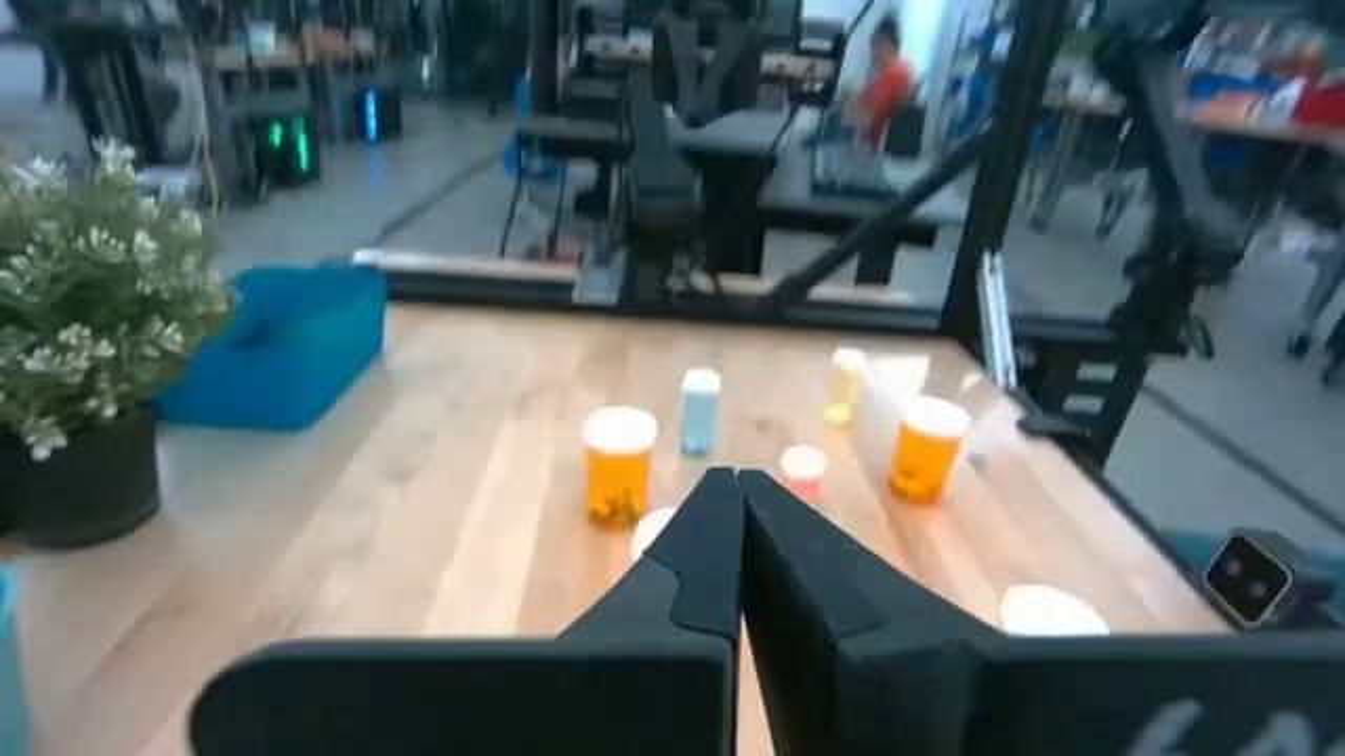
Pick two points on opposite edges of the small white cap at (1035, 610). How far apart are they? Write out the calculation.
Physical size ≈ 4.4 cm
Opposite edges: (1001, 610), (1093, 610)
Size in the image = 1093 − 1001 = 92 px
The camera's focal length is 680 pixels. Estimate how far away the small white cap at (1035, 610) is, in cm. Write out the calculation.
Depth = focal length × physical size / size in the image = 680 × 4.4 / 92 = 32.5 cm
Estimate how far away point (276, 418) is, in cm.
49.6
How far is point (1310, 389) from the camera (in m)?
2.692
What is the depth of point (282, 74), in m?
3.587
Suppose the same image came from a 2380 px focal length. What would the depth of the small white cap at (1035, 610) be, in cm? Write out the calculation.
Depth = focal length × physical size / size in the image = 2380 × 4.4 / 92 = 113.8 cm
